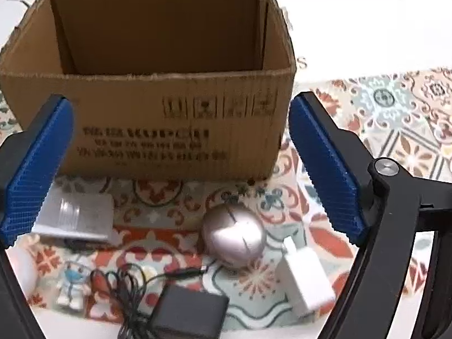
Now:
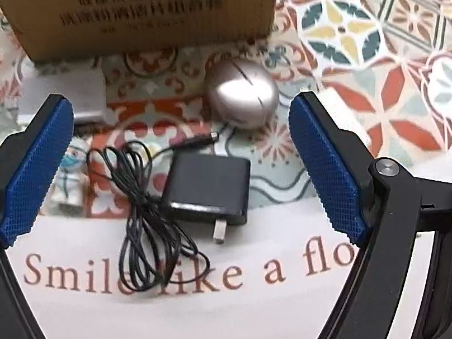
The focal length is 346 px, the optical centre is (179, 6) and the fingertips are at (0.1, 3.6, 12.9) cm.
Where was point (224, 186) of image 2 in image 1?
[203, 315]
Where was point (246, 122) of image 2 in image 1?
[232, 263]
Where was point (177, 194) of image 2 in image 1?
[163, 316]
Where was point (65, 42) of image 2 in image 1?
[80, 165]
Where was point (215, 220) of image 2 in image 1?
out of view
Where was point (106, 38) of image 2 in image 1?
[118, 167]
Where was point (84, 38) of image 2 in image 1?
[98, 164]
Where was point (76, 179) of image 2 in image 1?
[80, 289]
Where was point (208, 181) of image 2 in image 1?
[190, 309]
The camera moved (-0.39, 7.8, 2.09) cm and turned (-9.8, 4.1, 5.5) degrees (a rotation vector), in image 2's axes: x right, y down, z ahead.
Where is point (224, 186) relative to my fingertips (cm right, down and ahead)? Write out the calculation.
Same point in image 1: (203, 315)
Lens distortion: too large to triangulate
Depth ≈ 18.5 cm
Right of the camera ≈ 2.7 cm
Down from the camera ≈ 10.7 cm
Offset = (right, down, depth) − fingertips = (2.7, 10.7, 18.5) − (0.1, 3.6, 12.9) = (2.6, 7.1, 5.6) cm
Between the fingers? no
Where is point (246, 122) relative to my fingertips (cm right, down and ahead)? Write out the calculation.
Same point in image 1: (232, 263)
Lens distortion: too large to triangulate
Depth ≈ 22.8 cm
Right of the camera ≈ 4.7 cm
Down from the camera ≈ 8.0 cm
Offset = (right, down, depth) − fingertips = (4.7, 8.0, 22.8) − (0.1, 3.6, 12.9) = (4.6, 4.4, 9.9) cm
Between the fingers? no
